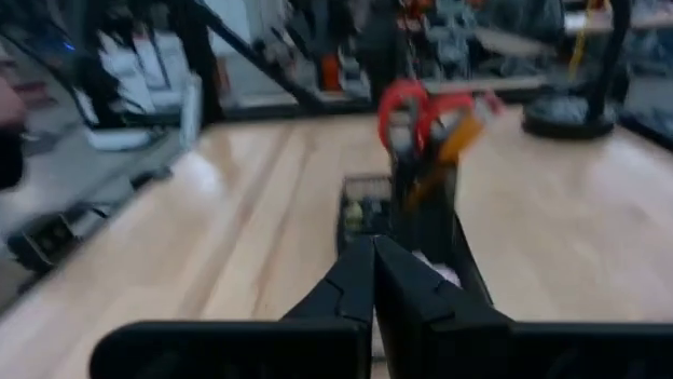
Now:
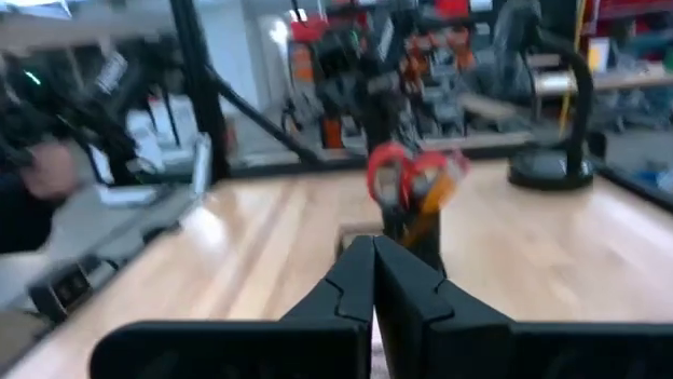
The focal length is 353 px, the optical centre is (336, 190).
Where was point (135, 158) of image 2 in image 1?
[118, 98]
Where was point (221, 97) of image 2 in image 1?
[211, 33]
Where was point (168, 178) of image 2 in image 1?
[160, 121]
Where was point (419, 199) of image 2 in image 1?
[436, 145]
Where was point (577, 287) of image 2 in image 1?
[598, 243]
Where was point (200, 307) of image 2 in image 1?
[194, 258]
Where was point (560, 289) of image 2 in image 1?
[579, 245]
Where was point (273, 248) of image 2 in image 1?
[271, 197]
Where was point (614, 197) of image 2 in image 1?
[635, 147]
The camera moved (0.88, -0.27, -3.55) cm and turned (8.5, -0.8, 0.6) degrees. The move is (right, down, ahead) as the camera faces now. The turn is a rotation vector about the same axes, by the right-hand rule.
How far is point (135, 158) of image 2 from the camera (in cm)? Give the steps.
In image 1: (118, 98)
Lens distortion: small
Corrected for the turn = (118, 98) rotated by (-8.5, 0.8, -0.6) degrees = (130, 155)
Shift in x = 130 - 135 = -5 px, too small to triangulate
Estimated depth ≈ 79.9 cm
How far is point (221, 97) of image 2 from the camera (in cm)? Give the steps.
In image 1: (211, 33)
Lens distortion: small
Corrected for the turn = (211, 33) rotated by (-8.5, 0.8, -0.6) degrees = (222, 94)
Shift in y = 94 - 97 = -3 px, too small to triangulate
Estimated depth ≈ 75.2 cm
